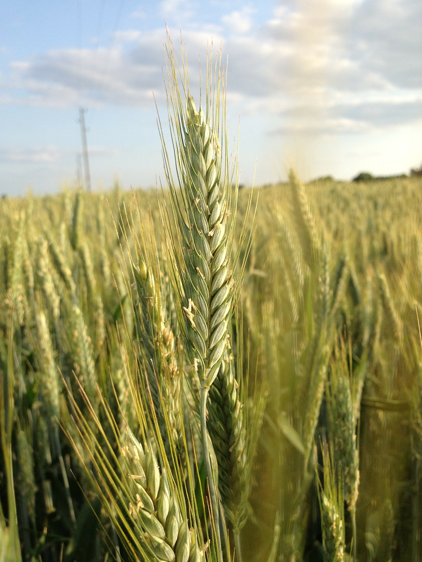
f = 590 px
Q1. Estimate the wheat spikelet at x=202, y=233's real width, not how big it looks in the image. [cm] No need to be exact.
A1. 2 cm

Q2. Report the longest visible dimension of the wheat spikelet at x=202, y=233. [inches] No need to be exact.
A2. 5 in

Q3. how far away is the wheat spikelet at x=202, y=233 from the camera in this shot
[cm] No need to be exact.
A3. 22 cm

